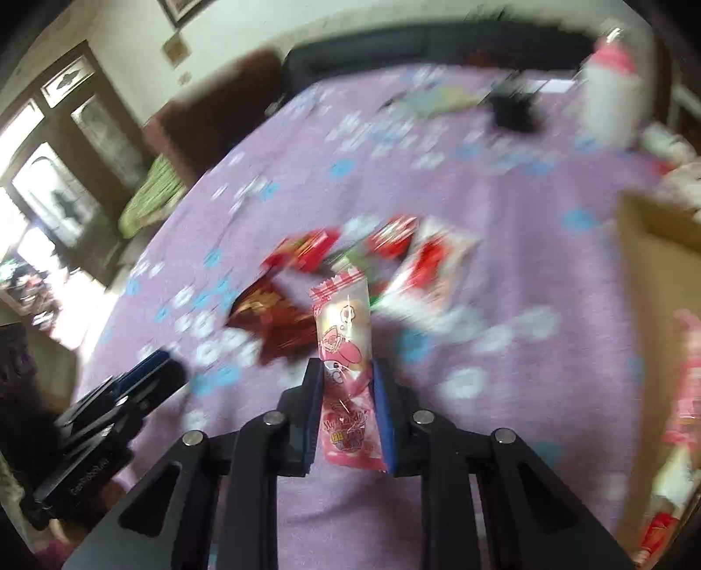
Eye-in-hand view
- When you look at this picture and think about how far things are from the camera, which would you say is nearer, the point at x=139, y=202 or the point at x=507, y=134?
1) the point at x=507, y=134
2) the point at x=139, y=202
- 1
- Camera distance of the point at x=132, y=183?
1) 514 centimetres
2) 806 centimetres
3) 328 centimetres
4) 209 centimetres
- 4
- From the camera, how far is the point at x=480, y=101?
1) 28 centimetres
2) 19 centimetres
3) 13 centimetres
- 1
- depth of the point at x=135, y=368
1) 8 centimetres
2) 14 centimetres
- 2
- Check whether the distance from the camera to the point at x=515, y=150 is below 40 centimetres.
1) Yes
2) No
- 1
- the depth at the point at x=219, y=420?
1) 16 centimetres
2) 10 centimetres
- 1
- Now find how far the point at x=515, y=150 is from the point at x=139, y=202.
1) 651 centimetres
2) 147 centimetres
3) 241 centimetres
4) 396 centimetres
- 3
